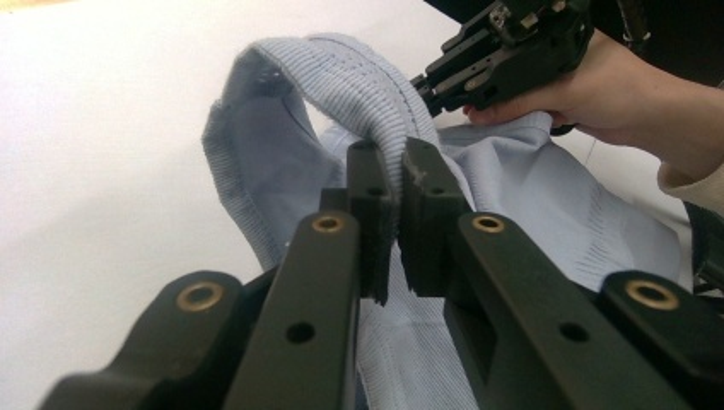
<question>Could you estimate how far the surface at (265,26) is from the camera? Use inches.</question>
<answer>13.3 inches from the camera.</answer>
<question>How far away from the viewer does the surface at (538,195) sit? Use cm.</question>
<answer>It's about 26.3 centimetres away.</answer>
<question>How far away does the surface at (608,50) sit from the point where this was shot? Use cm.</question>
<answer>Around 22.8 centimetres.</answer>
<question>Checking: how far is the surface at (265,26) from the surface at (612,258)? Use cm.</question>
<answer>My estimate is 34.7 centimetres.</answer>
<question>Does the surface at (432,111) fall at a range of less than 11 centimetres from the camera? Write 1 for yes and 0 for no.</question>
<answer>0</answer>
